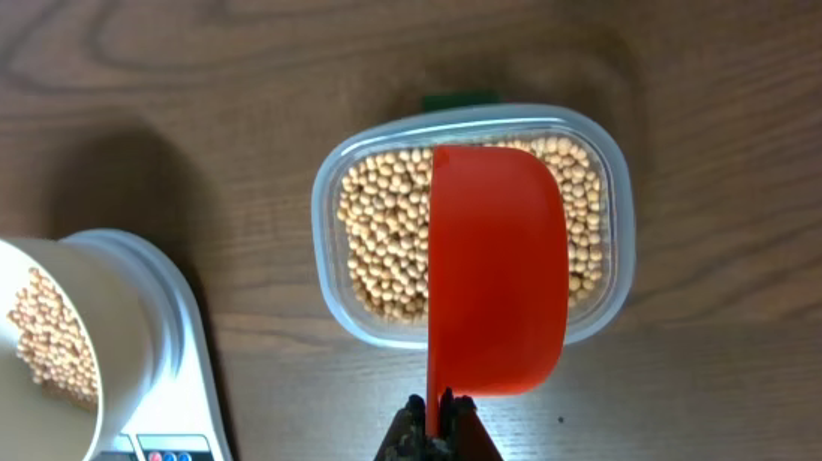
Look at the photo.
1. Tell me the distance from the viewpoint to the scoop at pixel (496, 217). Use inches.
About 3.9 in from the camera.
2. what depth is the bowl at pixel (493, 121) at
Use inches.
It's 9.1 in away.
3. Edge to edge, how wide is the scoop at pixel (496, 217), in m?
I'd estimate 0.029 m.
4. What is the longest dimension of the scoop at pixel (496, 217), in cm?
Roughly 5.3 cm at its longest.
